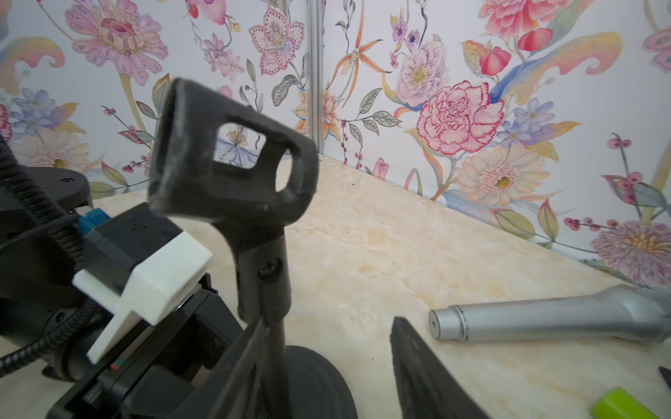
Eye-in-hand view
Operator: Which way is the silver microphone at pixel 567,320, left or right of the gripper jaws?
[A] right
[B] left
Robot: A
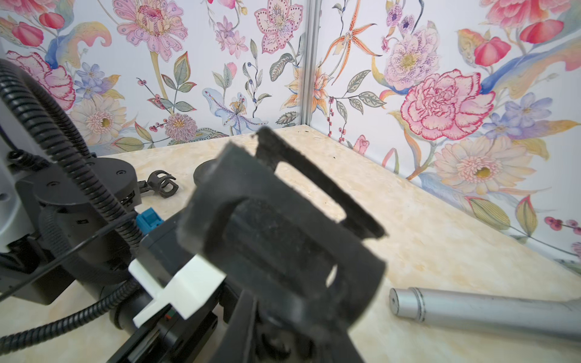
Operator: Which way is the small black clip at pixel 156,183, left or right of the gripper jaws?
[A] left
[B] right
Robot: A
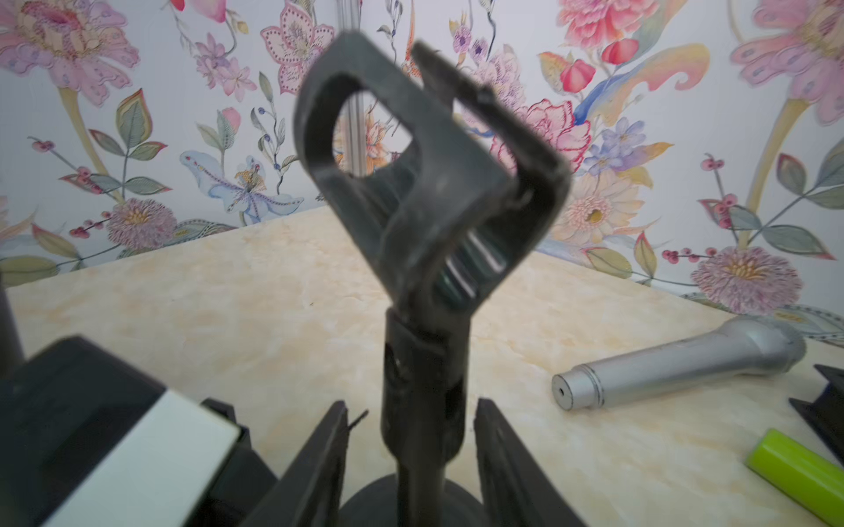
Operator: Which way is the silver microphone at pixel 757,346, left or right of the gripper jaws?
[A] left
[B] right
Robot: B
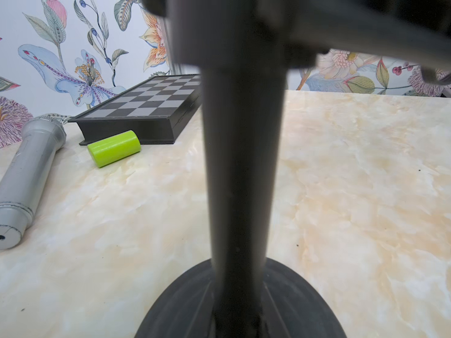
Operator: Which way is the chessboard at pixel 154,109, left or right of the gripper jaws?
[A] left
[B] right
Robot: A
